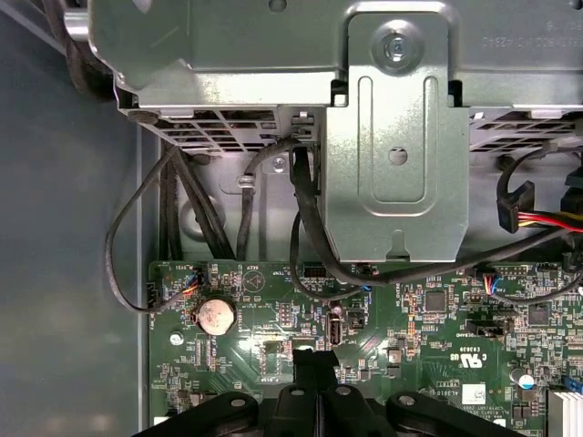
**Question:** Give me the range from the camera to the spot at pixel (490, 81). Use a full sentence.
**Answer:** From where the picture was taken, the spot at pixel (490, 81) is about 12.2 centimeters away.

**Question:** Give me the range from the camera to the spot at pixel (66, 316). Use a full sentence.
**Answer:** From where the picture was taken, the spot at pixel (66, 316) is about 13.6 centimeters away.

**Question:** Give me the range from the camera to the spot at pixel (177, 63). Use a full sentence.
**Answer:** From where the picture was taken, the spot at pixel (177, 63) is about 12.2 centimeters away.

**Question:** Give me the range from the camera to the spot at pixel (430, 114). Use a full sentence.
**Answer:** From where the picture was taken, the spot at pixel (430, 114) is about 11.9 centimeters away.

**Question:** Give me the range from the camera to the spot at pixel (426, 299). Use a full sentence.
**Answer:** From where the picture was taken, the spot at pixel (426, 299) is about 20.2 centimeters away.

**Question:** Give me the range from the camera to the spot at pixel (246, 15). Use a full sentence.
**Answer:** From where the picture was taken, the spot at pixel (246, 15) is about 12.1 centimeters away.

